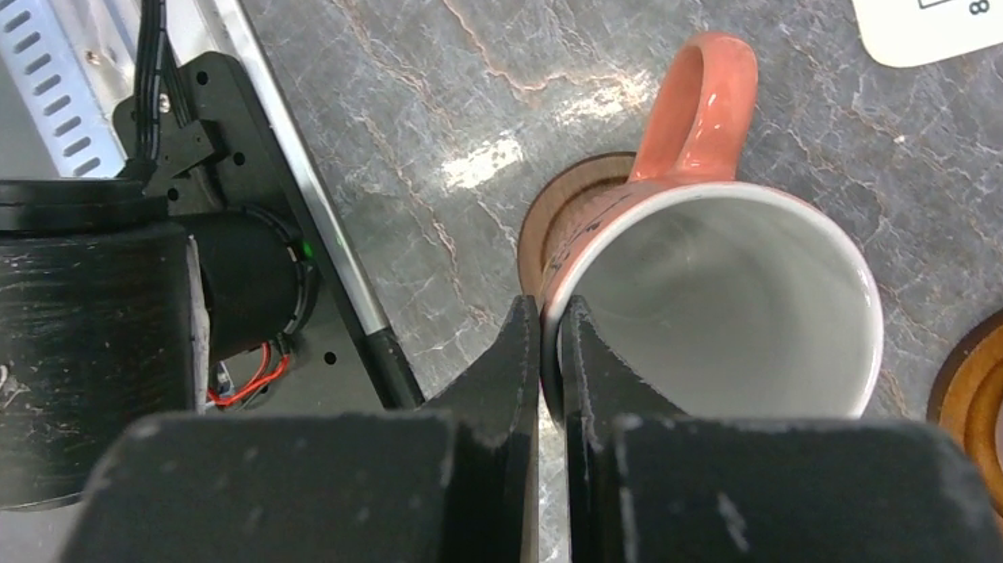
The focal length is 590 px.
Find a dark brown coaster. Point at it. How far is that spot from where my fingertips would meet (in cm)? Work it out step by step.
Where the fingertips would meet: pixel (555, 307), depth ≈ 14.9 cm
Dark brown coaster: pixel (600, 171), depth ≈ 24.0 cm
Ahead = object depth − fingertip depth = 24.0 − 14.9 = 9.1 cm
Right of the fingertips ≈ 1.8 cm
Down from the fingertips ≈ -4.6 cm
Total distance = √(ahead² + right² + down²) = √(9.1² + 1.8² + (-4.6)²) = 10.4 cm
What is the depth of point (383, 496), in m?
0.03
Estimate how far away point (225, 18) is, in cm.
26.8
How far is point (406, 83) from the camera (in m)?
0.26
